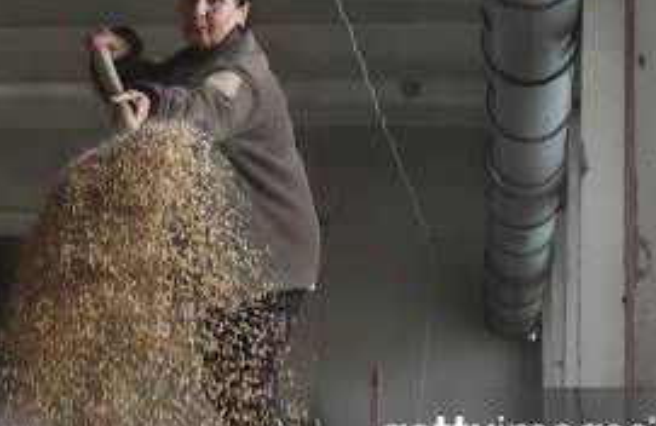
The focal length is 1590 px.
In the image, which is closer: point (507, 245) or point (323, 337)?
point (507, 245)

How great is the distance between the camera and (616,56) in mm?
6577

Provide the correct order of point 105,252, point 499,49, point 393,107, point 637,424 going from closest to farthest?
point 105,252 < point 637,424 < point 499,49 < point 393,107

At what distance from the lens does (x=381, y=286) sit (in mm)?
10946

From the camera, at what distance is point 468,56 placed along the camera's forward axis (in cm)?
934

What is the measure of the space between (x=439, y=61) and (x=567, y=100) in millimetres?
2921

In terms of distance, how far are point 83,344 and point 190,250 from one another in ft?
1.01

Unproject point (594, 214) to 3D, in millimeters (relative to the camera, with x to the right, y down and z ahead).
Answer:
(1157, 8, 7048)

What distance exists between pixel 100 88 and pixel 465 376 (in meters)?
7.57

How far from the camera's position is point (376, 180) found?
36.4ft

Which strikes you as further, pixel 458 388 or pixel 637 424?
pixel 458 388

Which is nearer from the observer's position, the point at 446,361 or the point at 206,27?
the point at 206,27

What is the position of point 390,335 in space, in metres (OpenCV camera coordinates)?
(0.43, 0.83, 10.85)

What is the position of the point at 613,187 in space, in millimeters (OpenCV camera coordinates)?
(1218, -106, 6933)

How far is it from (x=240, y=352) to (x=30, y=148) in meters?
8.17

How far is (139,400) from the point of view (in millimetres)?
3221

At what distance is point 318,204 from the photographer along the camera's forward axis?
11.1m

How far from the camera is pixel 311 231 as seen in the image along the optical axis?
371 centimetres

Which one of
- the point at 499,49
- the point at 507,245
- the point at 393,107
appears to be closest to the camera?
the point at 499,49

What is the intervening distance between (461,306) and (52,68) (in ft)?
10.7

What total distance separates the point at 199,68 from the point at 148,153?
30 cm

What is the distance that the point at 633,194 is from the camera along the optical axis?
4.48m

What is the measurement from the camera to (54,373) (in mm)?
3214
